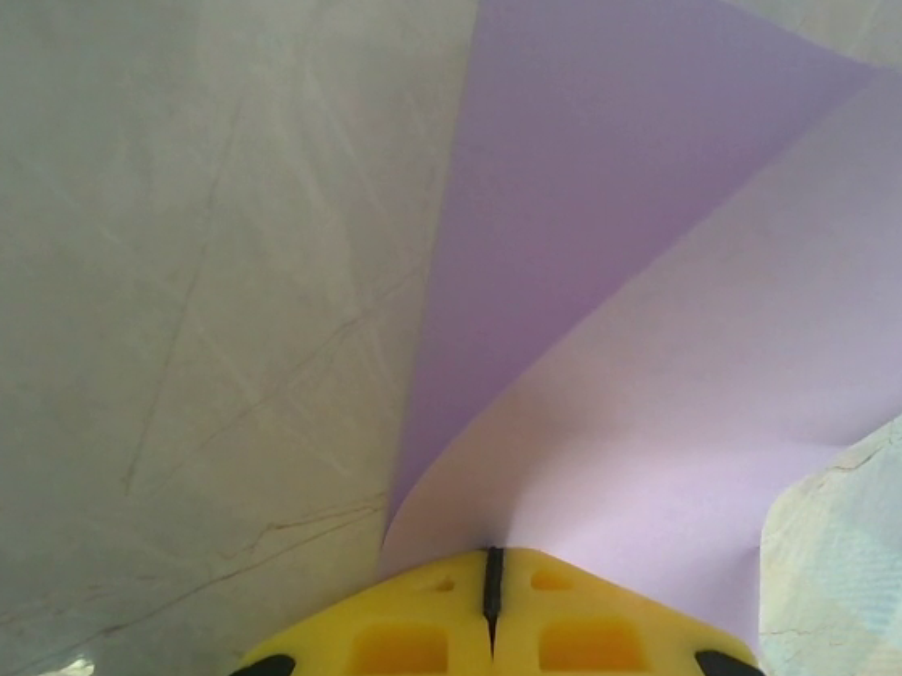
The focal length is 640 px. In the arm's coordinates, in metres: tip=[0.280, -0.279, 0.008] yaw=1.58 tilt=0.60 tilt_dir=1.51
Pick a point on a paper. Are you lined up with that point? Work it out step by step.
Paper: pixel (722, 241)
Spot straight below the gripper: (488, 582)
Offset right in the image ≈ 0.037 m
Offset up in the image ≈ 0.046 m
Image right, in the arm's axes = (cos(yaw), sin(yaw)) = (cos(1.58), sin(1.58)) = (-0.009, 1.000)
Image up, in the arm's axes = (-sin(yaw), cos(yaw)) = (-1.000, -0.009)
Move = offset right · image right + offset up · image up = 0.037 · (-0.009, 1.000) + 0.046 · (-1.000, -0.009) = (-0.046, 0.037) m
New position = tip + move = (0.280, -0.279) + (-0.046, 0.037) = (0.234, -0.242) m
Length of the move = √((-0.046)² + 0.037²) = 0.059 m
Lined up (within 0.02 m)? 0.059 ≥ 0.02, so no
